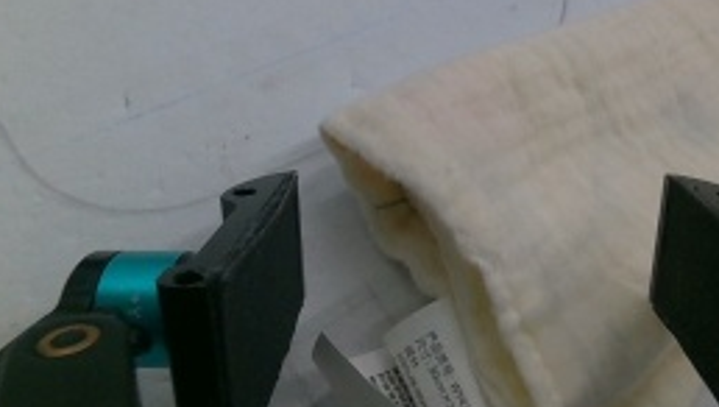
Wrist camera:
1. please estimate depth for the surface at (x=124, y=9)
Estimated at 14.0 cm.
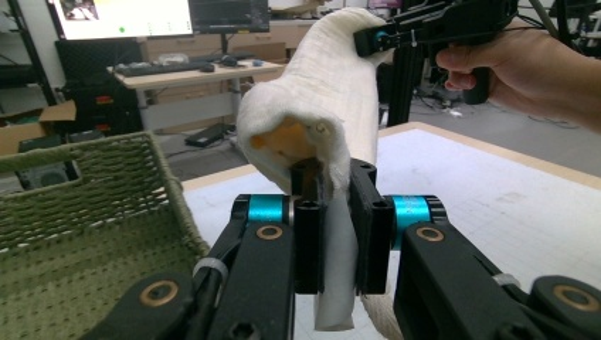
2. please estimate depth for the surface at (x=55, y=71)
Estimated at 243.7 cm.
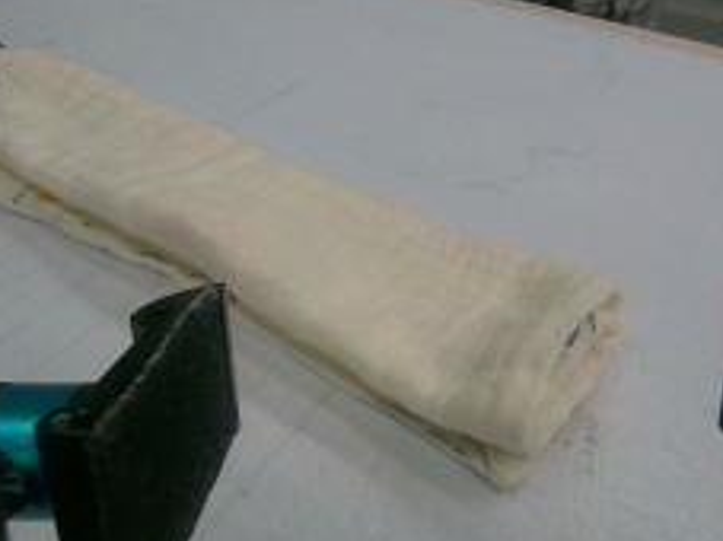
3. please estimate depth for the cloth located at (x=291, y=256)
Estimated at 21.6 cm.
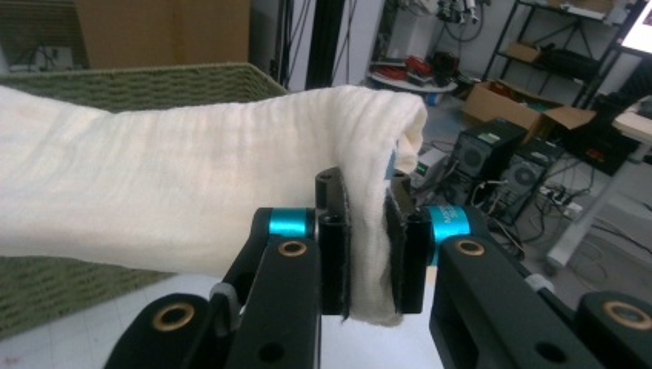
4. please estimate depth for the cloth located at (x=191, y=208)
Estimated at 13.5 cm.
